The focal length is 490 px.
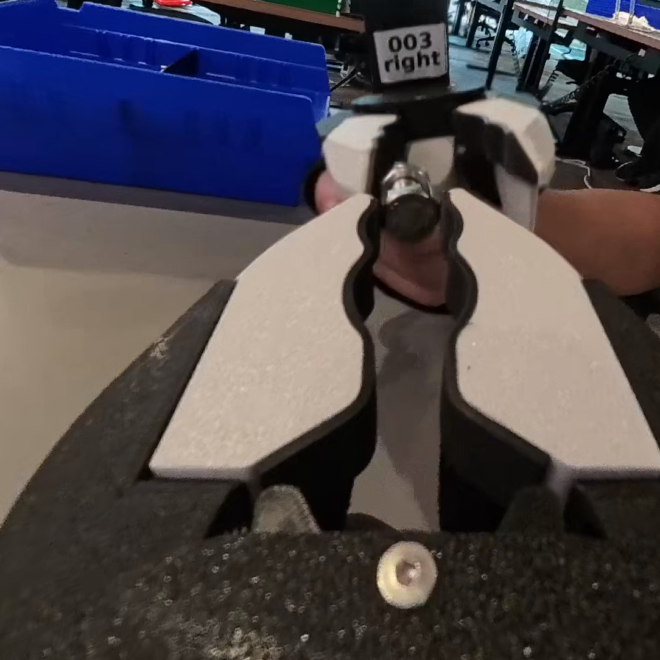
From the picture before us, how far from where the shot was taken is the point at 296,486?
0.242ft

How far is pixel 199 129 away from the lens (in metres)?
0.381

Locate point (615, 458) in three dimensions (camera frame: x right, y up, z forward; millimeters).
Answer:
(37, -16, 63)

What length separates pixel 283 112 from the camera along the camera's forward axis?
366 millimetres

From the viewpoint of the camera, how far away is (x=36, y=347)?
29.2 cm

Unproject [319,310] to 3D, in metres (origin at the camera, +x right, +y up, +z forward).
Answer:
(-0.001, 0.004, 0.090)

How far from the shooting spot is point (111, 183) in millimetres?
426

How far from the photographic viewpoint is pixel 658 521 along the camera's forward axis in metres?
0.057

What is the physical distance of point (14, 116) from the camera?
1.260ft

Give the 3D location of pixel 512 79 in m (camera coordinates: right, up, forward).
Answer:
(1.791, 2.465, 4.212)

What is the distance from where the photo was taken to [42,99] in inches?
14.64

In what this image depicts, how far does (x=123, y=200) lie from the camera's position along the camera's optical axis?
410 mm

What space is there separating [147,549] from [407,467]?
20.1 centimetres
